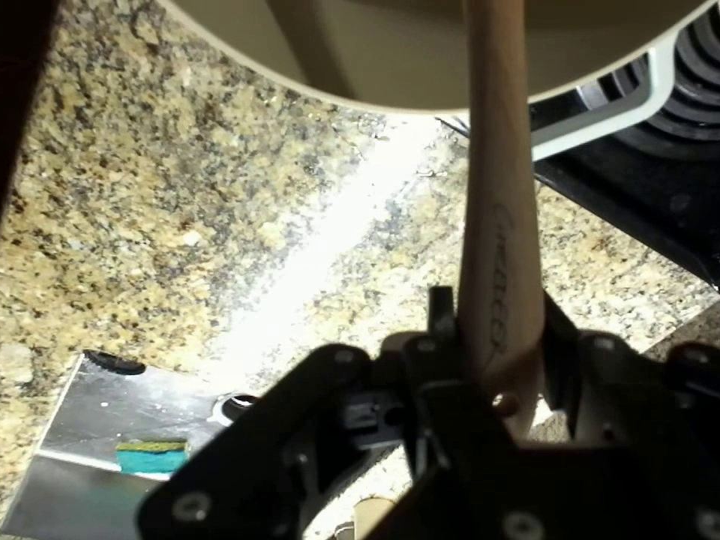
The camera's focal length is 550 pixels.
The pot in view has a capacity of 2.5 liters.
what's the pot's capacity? 2.5 liters
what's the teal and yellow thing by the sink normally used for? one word Cleaning
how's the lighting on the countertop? Bright, with a blown-out glare streak
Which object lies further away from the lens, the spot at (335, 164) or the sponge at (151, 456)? The sponge at (151, 456).
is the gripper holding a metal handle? No, the handle it's holding is wooden.
